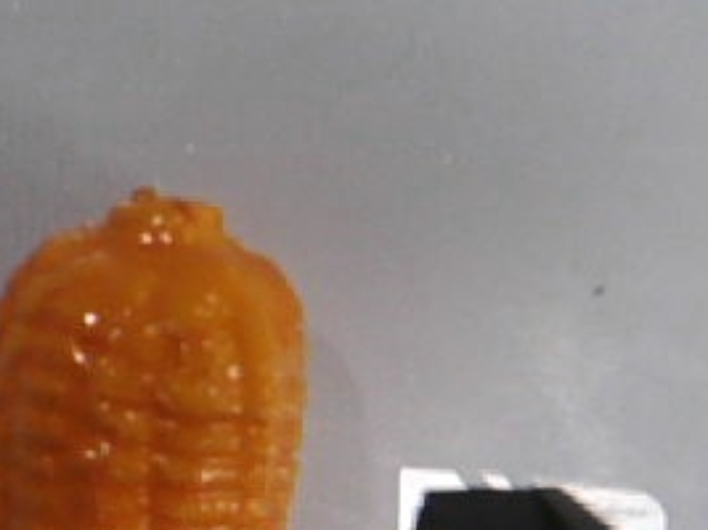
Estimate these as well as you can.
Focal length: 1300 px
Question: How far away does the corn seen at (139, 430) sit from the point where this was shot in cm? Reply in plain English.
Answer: From where the picture was taken, the corn seen at (139, 430) is about 15.8 cm away.

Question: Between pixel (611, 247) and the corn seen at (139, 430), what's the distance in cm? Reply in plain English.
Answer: The vector from pixel (611, 247) to the corn seen at (139, 430) has a length of 8.4 cm.

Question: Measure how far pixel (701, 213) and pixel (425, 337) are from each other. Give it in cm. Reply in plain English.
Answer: The direct distance between pixel (701, 213) and pixel (425, 337) works out to 4.5 cm.

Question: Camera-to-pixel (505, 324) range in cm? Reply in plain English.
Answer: Along the camera's viewing axis, pixel (505, 324) is 20.7 cm out.

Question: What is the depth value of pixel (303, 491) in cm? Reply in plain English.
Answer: In this image, the depth of pixel (303, 491) is roughly 20.7 cm.

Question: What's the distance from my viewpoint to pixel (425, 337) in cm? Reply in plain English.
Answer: The distance between the lens and pixel (425, 337) is 20.6 cm.

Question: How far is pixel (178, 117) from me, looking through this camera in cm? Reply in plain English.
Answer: The estimated depth of pixel (178, 117) from the camera is 20.0 cm.

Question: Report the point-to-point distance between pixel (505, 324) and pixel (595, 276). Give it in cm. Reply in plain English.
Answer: In the real scene, pixel (505, 324) and pixel (595, 276) are separated by 1.5 cm, point to point.

